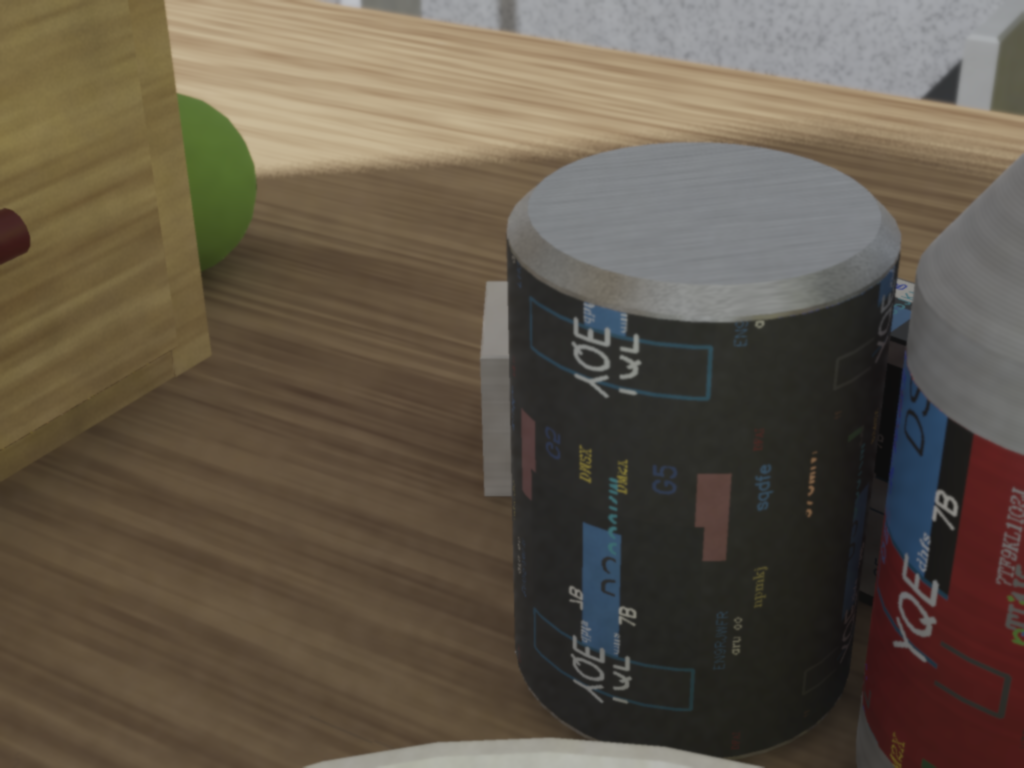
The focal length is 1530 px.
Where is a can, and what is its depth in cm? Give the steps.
Pixel: (694, 439)
Opposite edges: (510, 425), (873, 469)
Span in pixels = sqrt((873 - 510)^2 + (469 - 425)^2) = 366 px
Actual span: about 7.1 cm
Depth = focal length * actual span / span in pixels = 1530 * 7.1 / 366 = 29.7 cm
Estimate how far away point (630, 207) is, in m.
0.289
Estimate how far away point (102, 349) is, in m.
0.413
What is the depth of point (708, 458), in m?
0.273
